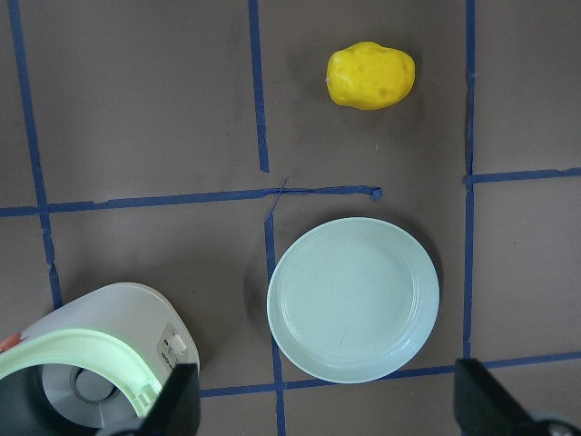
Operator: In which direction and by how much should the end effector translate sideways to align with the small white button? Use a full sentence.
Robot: The left-right offset of the small white button with respect to the end effector is 0.127m left.
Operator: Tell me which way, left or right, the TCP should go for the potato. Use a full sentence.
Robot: With respect to the fingers, the potato is located on the right.
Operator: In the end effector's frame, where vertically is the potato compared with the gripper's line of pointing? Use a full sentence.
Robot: In the gripper's frame, the potato sits relative to its pointing line, up or down, at 0.175m up.
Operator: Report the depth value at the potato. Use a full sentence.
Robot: In this image, the depth of the potato is roughly 0.411m.
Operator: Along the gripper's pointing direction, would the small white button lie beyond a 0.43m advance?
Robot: No
